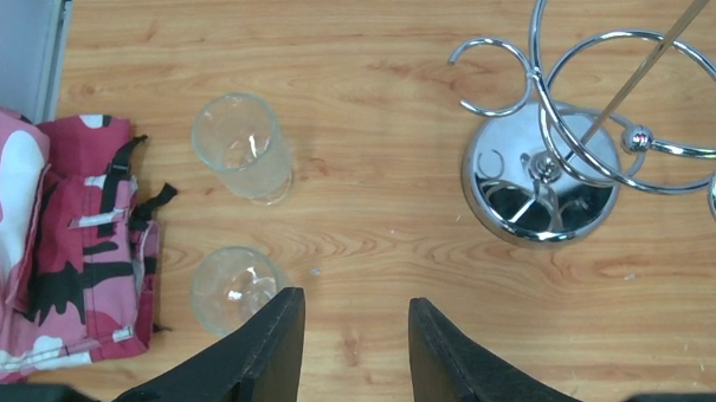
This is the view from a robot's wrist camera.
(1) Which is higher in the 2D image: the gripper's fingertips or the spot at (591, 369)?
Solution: In the 2D image, the gripper's fingertips appear higher than the spot at (591, 369).
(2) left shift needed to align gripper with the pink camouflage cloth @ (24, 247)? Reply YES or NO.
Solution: YES.
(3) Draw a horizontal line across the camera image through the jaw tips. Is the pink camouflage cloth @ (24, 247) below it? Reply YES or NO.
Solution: NO.
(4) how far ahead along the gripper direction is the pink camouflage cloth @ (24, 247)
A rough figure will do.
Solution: Looks like 19 cm.
